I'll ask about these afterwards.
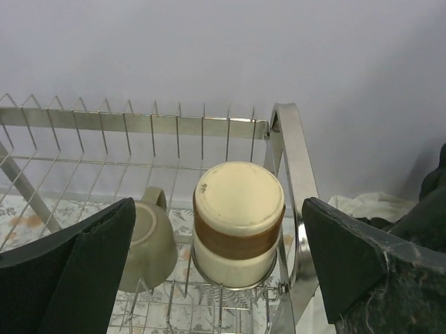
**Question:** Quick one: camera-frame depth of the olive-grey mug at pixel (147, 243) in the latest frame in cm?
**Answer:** 22.6 cm

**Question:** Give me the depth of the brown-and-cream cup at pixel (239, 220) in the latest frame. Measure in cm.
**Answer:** 20.2 cm

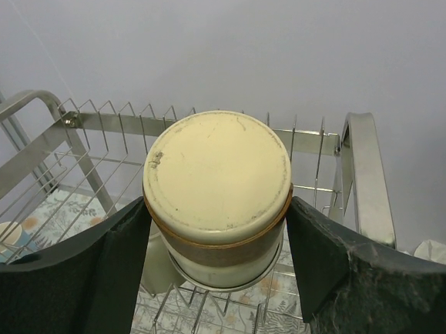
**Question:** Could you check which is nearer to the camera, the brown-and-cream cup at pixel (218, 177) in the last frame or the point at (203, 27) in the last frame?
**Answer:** the brown-and-cream cup at pixel (218, 177) in the last frame

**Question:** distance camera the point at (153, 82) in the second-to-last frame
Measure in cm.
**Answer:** 50.9 cm

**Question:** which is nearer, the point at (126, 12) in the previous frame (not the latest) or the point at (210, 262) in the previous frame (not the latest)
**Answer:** the point at (210, 262) in the previous frame (not the latest)

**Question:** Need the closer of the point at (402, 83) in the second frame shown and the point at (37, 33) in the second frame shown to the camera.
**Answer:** the point at (402, 83) in the second frame shown

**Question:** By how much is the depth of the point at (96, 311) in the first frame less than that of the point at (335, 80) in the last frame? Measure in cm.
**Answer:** 33.4 cm

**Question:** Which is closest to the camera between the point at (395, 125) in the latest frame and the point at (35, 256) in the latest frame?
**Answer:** the point at (35, 256) in the latest frame

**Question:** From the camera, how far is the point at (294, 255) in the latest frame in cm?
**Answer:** 12.9 cm

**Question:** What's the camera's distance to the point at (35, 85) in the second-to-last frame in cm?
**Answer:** 52.1 cm

